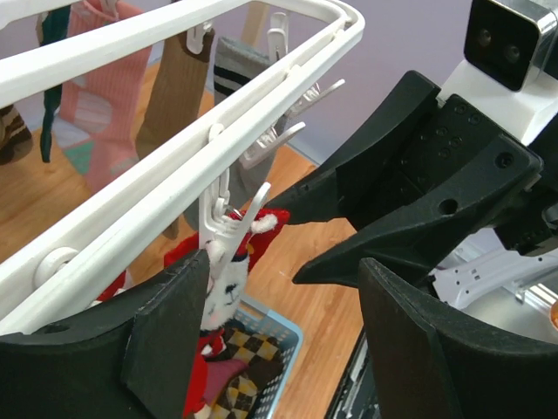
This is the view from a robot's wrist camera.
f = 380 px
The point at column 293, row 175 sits 33.4 inches from the camera.
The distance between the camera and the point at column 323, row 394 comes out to 23.7 inches.
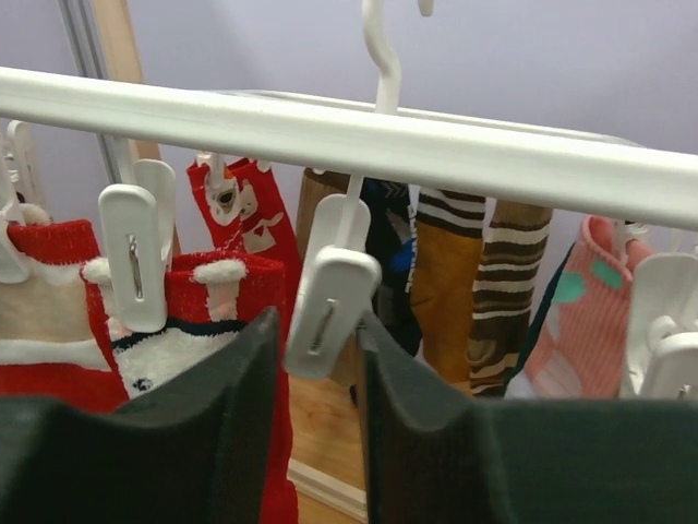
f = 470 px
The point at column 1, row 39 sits 24.1 inches from the camera.
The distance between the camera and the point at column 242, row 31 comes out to 24.3 inches.
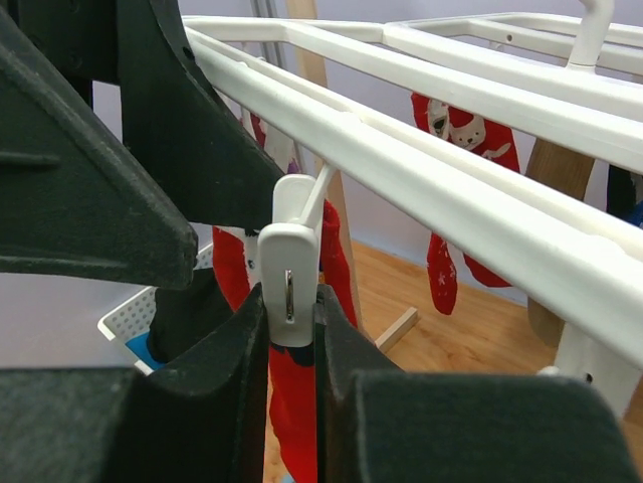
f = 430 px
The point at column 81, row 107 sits 3.4 inches from the camera.
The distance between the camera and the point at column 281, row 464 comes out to 21.8 inches.
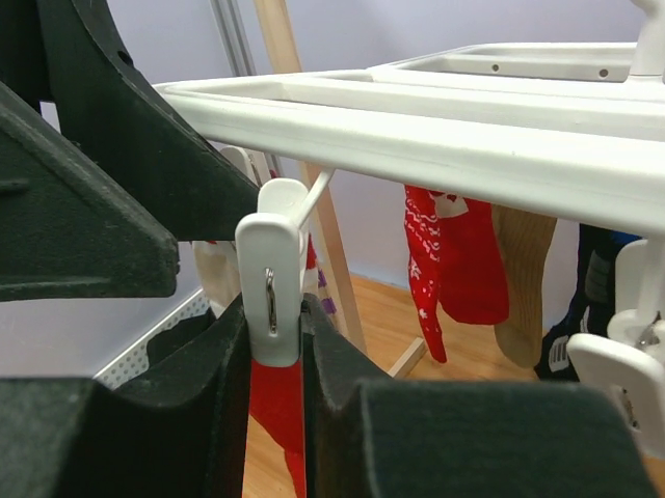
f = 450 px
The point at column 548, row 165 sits 3.5 inches from the camera.
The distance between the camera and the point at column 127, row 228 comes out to 3.4 inches.
